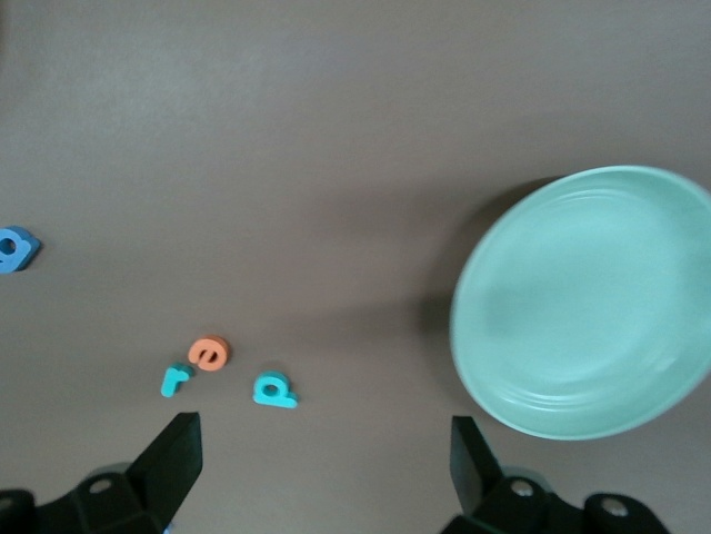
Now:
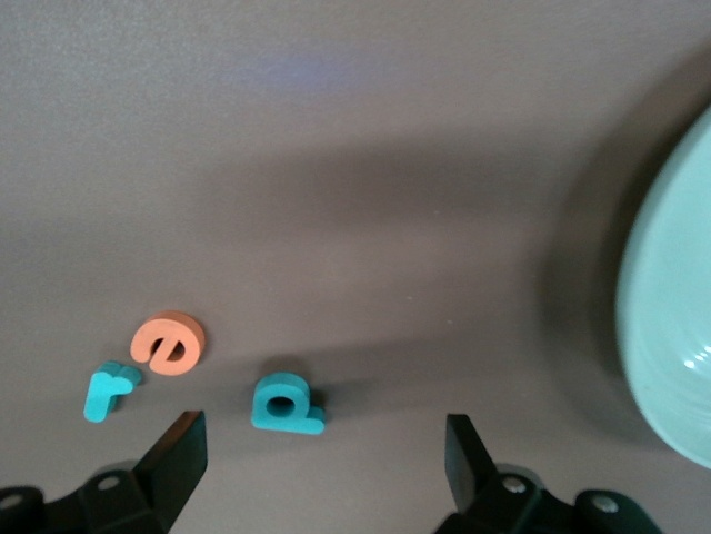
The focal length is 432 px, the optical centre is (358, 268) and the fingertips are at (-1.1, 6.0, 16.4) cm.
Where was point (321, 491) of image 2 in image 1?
[295, 445]
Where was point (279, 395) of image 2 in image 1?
[270, 383]
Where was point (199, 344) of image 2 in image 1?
[226, 353]
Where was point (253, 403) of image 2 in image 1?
[255, 387]
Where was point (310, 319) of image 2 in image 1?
[288, 340]
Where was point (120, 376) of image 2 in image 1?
[182, 371]
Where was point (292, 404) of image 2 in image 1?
[277, 389]
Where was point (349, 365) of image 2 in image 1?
[310, 366]
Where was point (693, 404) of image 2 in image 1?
[497, 382]
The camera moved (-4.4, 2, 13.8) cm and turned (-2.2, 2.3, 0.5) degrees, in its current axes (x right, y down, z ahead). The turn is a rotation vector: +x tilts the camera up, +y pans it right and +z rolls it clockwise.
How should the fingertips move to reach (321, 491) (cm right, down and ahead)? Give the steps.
Match in image 1: (295, 445)
Lens distortion: small
Corrected for the turn = (295, 445) rotated by (2.2, -2.3, -0.5) degrees = (280, 428)
Disparity in y = 428 − 491 = -63 px
Pixels from centre = 428 − 268 = 160 px
Depth = (focal length × move down − pixels from centre × move ahead) ÷ disparity = (432 × 2 − 160 × 13.8) ÷ (-63) = (864 − 2208) ÷ (-63) = -1344 ÷ (-63) = 21.3 cm
Right of the camera = (x − centre x) × depth ÷ focal length = (321 − 358) × 21.3 ÷ 432 = -1.8 cm
Down from the camera = (y − centre y) × depth ÷ focal length = (491 − 268) × 21.3 ÷ 432 = 11.0 cm
Offset = (right, down, depth) − fingertips = (-1.8, 11.0, 21.3) − (-1.1, 6.0, 16.4) = (-0.7, 5.0, 4.9) cm
Between the fingers? no
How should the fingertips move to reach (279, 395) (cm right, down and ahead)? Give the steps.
Match in image 1: (270, 383)
Lens distortion: small
Corrected for the turn = (270, 383) rotated by (2.2, -2.3, -0.5) degrees = (254, 367)
Disparity in y = 367 − 395 = -28 px
Pixels from centre = 367 − 268 = 99 px
Depth = (focal length × move down − pixels from centre × move ahead) ÷ disparity = (432 × 2 − 99 × 13.8) ÷ (-28) = (864 − 1366.2) ÷ (-28) = -502.2 ÷ (-28) = 17.9 cm
Right of the camera = (x − centre x) × depth ÷ focal length = (279 − 358) × 17.9 ÷ 432 = -3.3 cm
Down from the camera = (y − centre y) × depth ÷ focal length = (395 − 268) × 17.9 ÷ 432 = 5.3 cm
Offset = (right, down, depth) − fingertips = (-3.3, 5.3, 17.9) − (-1.1, 6.0, 16.4) = (-2.2, -0.7, 1.5) cm
Between the fingers? no
